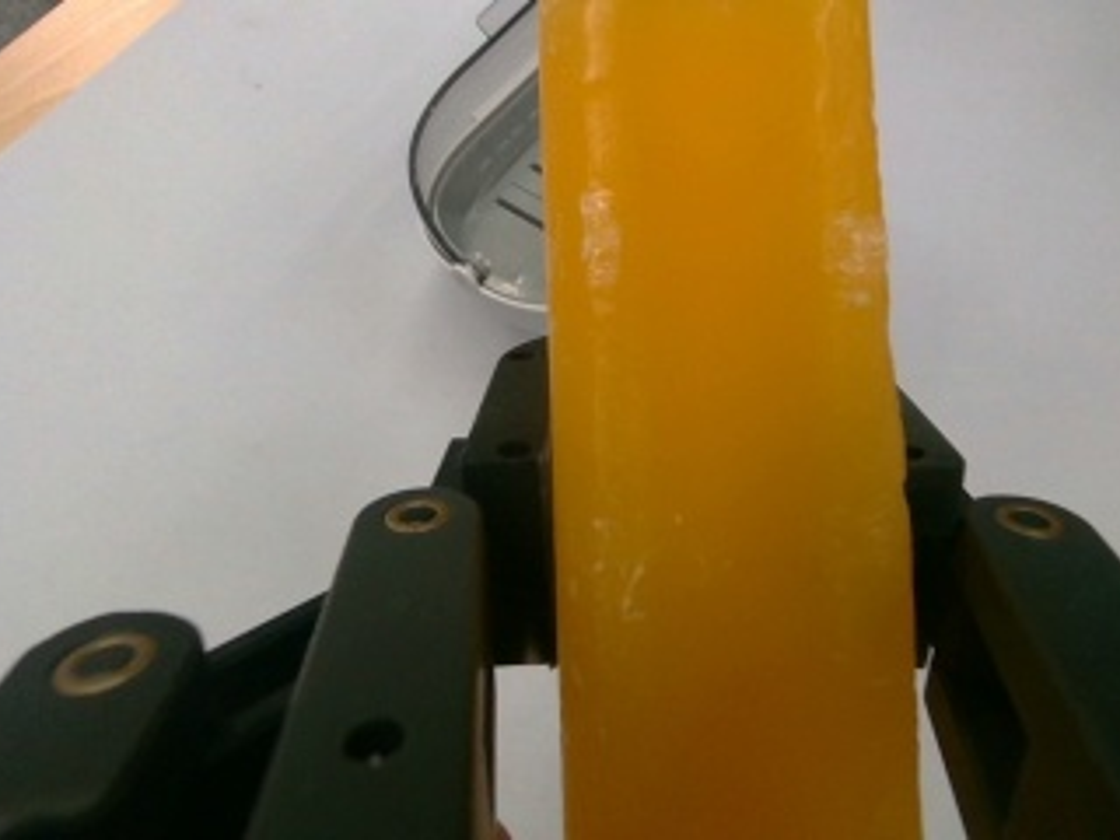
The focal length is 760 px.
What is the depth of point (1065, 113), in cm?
28.0
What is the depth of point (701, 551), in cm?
7.3
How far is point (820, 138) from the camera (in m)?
0.078
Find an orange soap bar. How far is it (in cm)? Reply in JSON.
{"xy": [729, 516], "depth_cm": 7.4}
